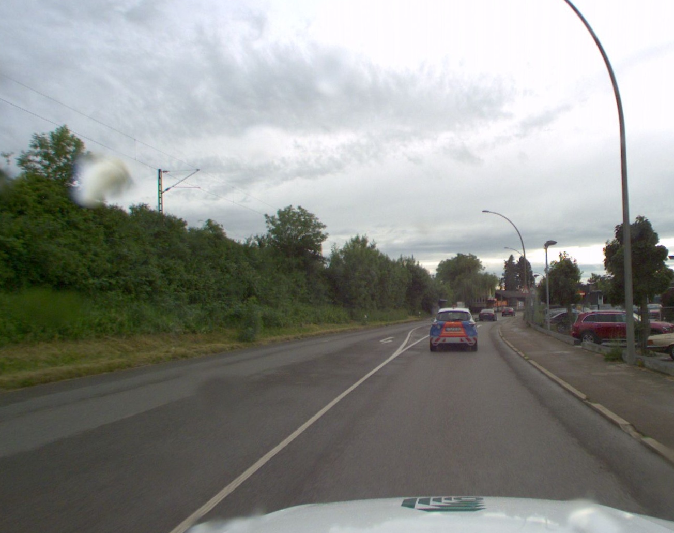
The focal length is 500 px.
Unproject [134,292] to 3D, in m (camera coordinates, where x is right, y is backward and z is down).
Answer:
(-6.94, -19.67, 0.99)

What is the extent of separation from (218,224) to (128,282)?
10400 millimetres

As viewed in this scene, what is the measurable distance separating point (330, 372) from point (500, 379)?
3.95m

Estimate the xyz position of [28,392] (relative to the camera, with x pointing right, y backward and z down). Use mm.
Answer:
(-5462, -10319, 2313)

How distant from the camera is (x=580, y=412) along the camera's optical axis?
6.56m

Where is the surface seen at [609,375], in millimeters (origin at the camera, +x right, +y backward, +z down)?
(5556, -9210, 2173)

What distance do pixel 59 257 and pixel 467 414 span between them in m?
13.7

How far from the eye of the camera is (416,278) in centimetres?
7318

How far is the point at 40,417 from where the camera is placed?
7.93 m

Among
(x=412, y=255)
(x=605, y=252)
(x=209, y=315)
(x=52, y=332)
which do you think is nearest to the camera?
(x=52, y=332)

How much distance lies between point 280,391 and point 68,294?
1127 cm

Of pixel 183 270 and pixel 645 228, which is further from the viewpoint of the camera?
pixel 183 270

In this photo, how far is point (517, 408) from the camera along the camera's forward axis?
22.9 ft

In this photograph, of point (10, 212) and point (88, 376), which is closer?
point (88, 376)

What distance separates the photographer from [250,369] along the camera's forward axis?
506 inches

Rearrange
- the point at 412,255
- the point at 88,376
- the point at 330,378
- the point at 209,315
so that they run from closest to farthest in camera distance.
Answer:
1. the point at 330,378
2. the point at 88,376
3. the point at 209,315
4. the point at 412,255

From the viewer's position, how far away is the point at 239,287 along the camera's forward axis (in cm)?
2725

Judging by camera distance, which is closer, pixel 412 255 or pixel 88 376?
pixel 88 376

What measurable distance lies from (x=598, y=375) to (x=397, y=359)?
6.19 metres

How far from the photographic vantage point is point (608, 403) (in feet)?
21.8

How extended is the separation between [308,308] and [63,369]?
925 inches

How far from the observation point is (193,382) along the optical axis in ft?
36.1

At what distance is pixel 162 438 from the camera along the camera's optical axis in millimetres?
6148
